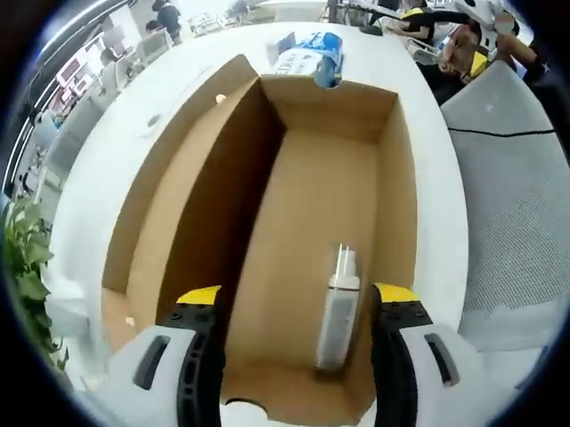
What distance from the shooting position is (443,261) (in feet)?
0.552

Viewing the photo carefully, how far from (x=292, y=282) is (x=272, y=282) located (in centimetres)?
2.0

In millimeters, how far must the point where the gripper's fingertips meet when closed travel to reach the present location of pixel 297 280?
56

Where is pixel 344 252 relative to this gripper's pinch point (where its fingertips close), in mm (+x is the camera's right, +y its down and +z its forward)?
(49, -9, 40)

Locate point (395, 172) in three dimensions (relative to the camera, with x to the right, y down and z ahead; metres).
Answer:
(0.093, -0.031, 0.151)

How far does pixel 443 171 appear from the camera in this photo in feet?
0.692

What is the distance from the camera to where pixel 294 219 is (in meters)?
0.199

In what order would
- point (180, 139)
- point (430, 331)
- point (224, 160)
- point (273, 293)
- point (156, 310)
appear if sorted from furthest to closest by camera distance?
point (180, 139) > point (273, 293) > point (224, 160) > point (156, 310) > point (430, 331)

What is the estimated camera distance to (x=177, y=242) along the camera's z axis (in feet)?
0.361

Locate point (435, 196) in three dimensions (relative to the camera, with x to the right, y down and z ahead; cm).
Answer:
(19.0, -1.4, 19.8)

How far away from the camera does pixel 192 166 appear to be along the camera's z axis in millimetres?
138

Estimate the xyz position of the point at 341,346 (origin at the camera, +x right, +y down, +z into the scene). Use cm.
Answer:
(4.2, 12.0, 12.5)

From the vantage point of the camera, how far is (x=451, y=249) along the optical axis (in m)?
0.171

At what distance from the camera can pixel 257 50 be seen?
0.383 metres

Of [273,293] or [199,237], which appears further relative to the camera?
[273,293]

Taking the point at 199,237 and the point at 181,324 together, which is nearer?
the point at 181,324

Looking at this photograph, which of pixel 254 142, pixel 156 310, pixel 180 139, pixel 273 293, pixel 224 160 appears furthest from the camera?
pixel 180 139

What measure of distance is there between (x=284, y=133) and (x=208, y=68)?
0.372 m

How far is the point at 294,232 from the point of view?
0.635ft

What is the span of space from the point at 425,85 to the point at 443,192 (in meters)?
0.305

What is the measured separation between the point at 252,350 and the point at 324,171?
0.216 metres

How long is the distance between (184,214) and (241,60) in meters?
0.175

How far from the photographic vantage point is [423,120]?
0.818 feet

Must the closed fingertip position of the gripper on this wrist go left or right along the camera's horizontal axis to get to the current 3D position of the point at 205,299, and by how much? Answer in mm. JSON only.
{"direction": "left", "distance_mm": 46}

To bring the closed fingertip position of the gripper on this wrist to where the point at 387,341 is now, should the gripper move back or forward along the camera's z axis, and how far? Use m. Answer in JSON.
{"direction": "back", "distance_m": 0.067}

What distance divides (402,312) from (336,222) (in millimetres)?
129

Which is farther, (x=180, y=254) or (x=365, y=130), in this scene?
(x=365, y=130)
